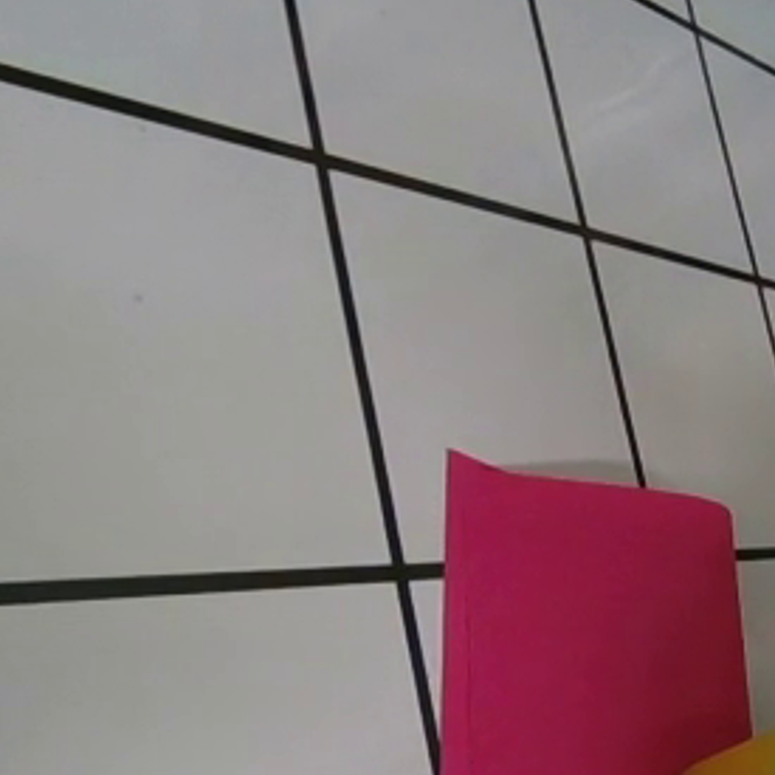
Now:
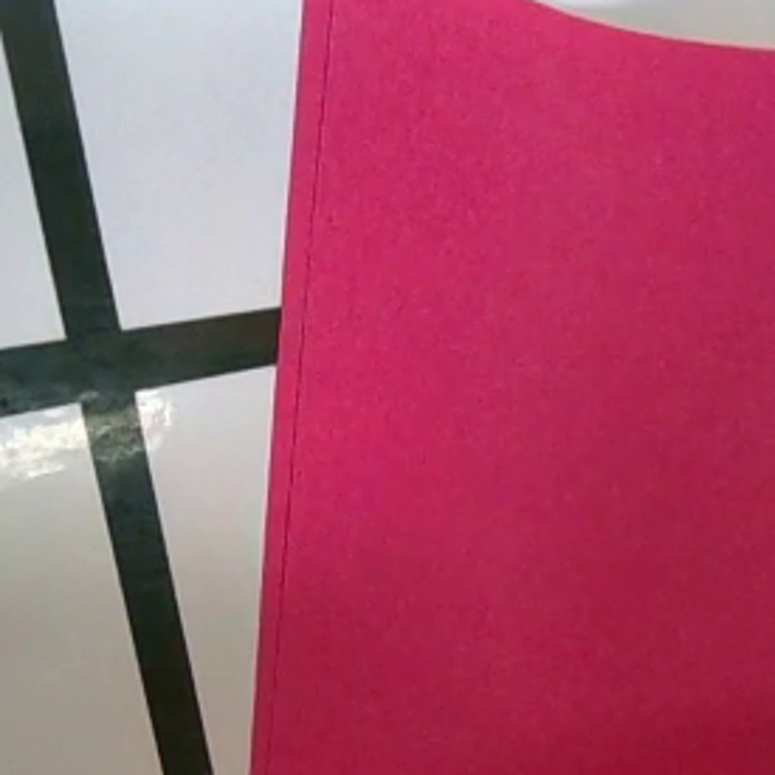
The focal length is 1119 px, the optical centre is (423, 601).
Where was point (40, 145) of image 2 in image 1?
[385, 513]
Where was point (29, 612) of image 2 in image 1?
[383, 637]
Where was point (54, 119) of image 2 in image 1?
[388, 507]
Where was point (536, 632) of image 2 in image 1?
[540, 679]
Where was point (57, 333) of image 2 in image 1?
[389, 562]
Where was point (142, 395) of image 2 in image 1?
[410, 582]
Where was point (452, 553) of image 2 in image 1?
[507, 646]
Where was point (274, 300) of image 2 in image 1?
[445, 559]
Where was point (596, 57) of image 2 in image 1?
[546, 487]
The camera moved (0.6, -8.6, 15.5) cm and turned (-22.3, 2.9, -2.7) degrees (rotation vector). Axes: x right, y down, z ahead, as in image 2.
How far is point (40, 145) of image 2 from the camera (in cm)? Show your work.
Same point in image 1: (385, 513)
Lens distortion: small
Corrected for the turn = (385, 513) rotated by (22.3, -2.9, 2.7) degrees = (336, 31)
Shift in x = 336 − 40 = 296 px
Pixels from centre = 336 − 423 = -87 px
Depth = (focal length × move right − pixels from centre × move ahead) / shift = (1119 × 0.6 − (-87) × 15.5) / 296 = (671.4 − (-1348.5)) / 296 = 2019.9 / 296 = 6.8 cm
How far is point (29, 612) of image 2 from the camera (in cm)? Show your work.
Same point in image 1: (383, 637)
Lens distortion: small
Corrected for the turn = (383, 637) rotated by (22.3, -2.9, 2.7) degrees = (330, 179)
Shift in y = 179 − 612 = -433 px
Pixels from centre = 179 − 601 = -422 px
Depth = (focal length × move down − pixels from centre × move ahead) / shift = (1119 × (-8.6) − (-422) × 15.5) / (-433) = (-9623.4 − (-6541)) / (-433) = -3082.4 / (-433) = 7.1 cm
